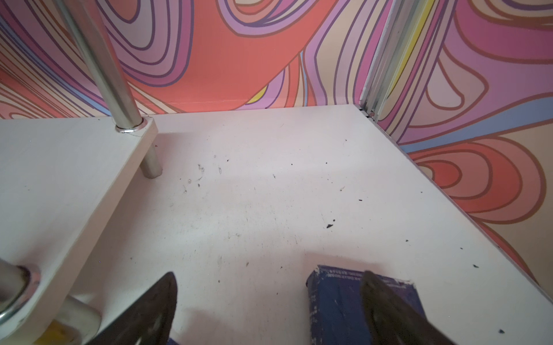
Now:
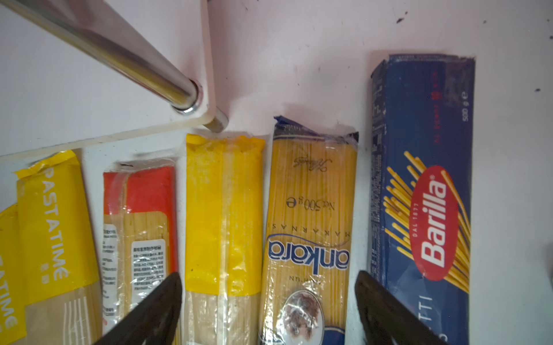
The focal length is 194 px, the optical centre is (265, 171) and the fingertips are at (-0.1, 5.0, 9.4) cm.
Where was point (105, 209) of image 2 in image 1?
out of view
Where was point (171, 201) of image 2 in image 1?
out of view
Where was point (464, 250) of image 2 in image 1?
out of view
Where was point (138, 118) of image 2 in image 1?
out of view
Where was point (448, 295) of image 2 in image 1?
out of view
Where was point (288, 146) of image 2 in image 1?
out of view
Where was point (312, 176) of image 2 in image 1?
out of view
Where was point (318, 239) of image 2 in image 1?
out of view
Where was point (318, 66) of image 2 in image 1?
[247, 261]
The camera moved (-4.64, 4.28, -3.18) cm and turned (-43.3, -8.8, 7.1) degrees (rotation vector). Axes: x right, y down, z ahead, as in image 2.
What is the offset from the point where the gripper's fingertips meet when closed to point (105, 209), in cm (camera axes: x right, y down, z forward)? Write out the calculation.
Match in image 1: out of view, so can't triangulate
Estimated depth ≈ 21.8 cm
Right of the camera ≈ -17.9 cm
Down from the camera ≈ 4.0 cm
Offset = (right, down, depth) - fingertips = (-17.9, 4.0, 21.8) - (-0.1, 5.0, 9.4) = (-17.8, -1.0, 12.4) cm
Between the fingers? no
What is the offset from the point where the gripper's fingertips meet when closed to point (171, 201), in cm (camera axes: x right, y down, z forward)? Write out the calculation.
Match in image 1: out of view, so can't triangulate
Estimated depth ≈ 22.1 cm
Right of the camera ≈ -10.7 cm
Down from the camera ≈ 3.2 cm
Offset = (right, down, depth) - fingertips = (-10.7, 3.2, 22.1) - (-0.1, 5.0, 9.4) = (-10.6, -1.8, 12.7) cm
Between the fingers? no
